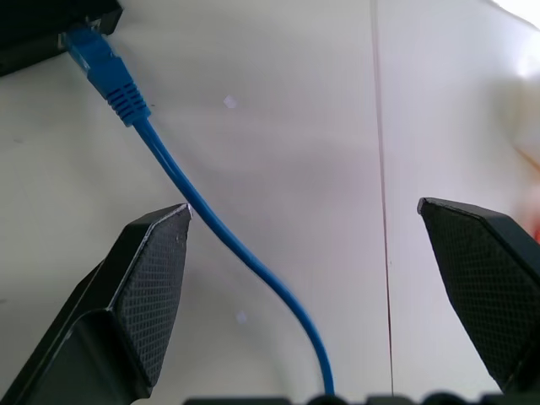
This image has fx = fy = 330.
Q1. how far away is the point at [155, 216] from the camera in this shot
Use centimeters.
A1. Depth: 8.4 cm.

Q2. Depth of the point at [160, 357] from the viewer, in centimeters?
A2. Close to 7.5 cm.

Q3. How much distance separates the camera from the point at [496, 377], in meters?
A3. Its depth is about 0.068 m.

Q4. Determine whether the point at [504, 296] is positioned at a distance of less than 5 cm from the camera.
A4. no

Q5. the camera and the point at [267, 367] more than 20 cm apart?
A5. no

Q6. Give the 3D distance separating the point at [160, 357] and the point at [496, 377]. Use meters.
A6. Straight line: 0.072 m.

